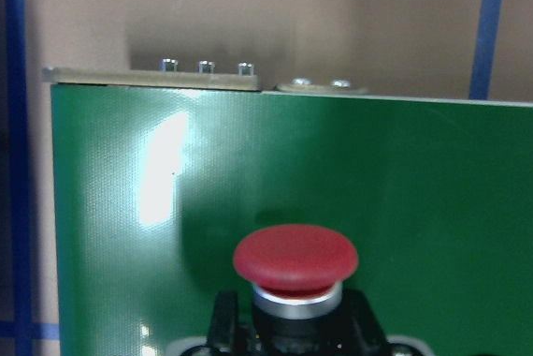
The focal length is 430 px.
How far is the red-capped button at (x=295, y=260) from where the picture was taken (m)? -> I'd estimate 0.137m.
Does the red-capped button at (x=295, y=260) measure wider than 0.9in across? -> Yes
